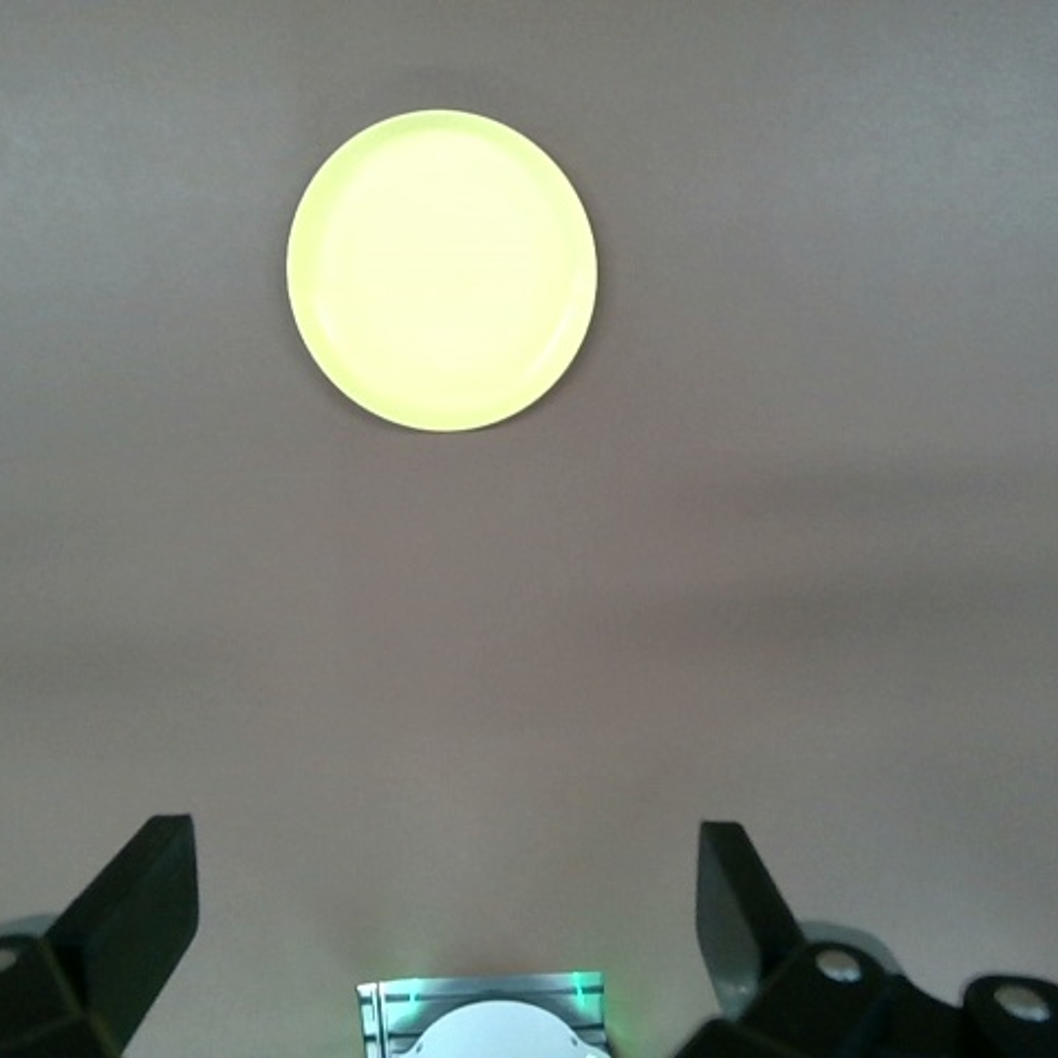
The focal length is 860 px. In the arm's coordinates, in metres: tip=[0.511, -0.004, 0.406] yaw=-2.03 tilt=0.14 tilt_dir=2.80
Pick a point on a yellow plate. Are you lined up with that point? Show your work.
Yellow plate: at (444, 270)
Going straight down, the gripper lands at: (478, 467)
Offset right in the image ≈ -0.019 m
Offset up in the image ≈ 0.124 m
Image right, in the arm's axes = (cos(yaw), sin(yaw)) = (cos(-2.03), sin(-2.03)) = (-0.443, -0.896)
Image up, in the arm's axes = (-sin(yaw), cos(yaw)) = (0.896, -0.443)
Move = offset right × image right + offset up × image up = -0.019 × (-0.443, -0.896) + 0.124 × (0.896, -0.443) = (0.120, -0.038) m
Target = tip + move = (0.511, -0.004) + (0.120, -0.038) = (0.631, -0.042) m
Length of the move = √(0.120² + (-0.038)²) = 0.126 m
Lined up (within 0.02 m)? 0.126 ≥ 0.02, so no
